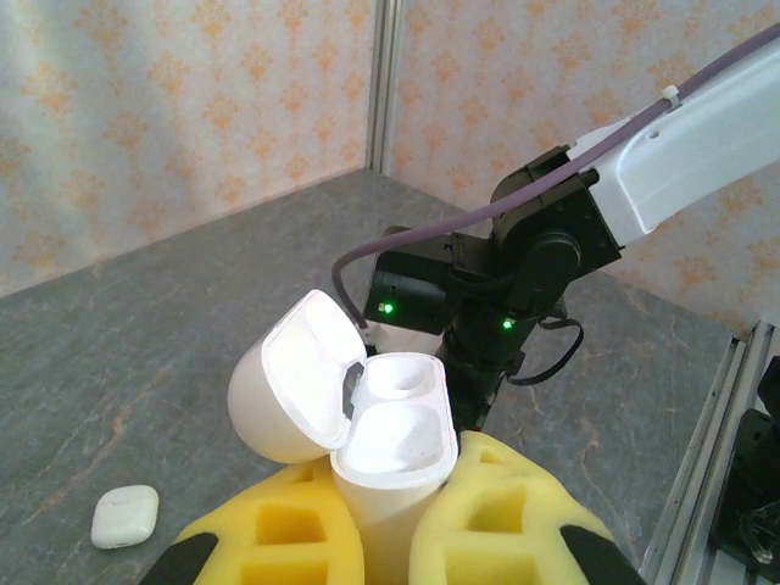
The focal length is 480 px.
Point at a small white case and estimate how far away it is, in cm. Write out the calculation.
Location: (126, 511)
Edge pixels: (93, 516), (156, 516)
Apparent size = 156 - 93 = 63 px
Physical size ~ 4.5 cm
Distance = focal length * physical size / apparent size = 480 * 4.5 / 63 = 34.3 cm
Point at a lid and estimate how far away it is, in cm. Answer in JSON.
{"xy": [285, 395], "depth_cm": 6.9}
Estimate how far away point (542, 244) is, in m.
0.274
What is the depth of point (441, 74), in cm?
85.2
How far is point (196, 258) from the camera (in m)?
0.680
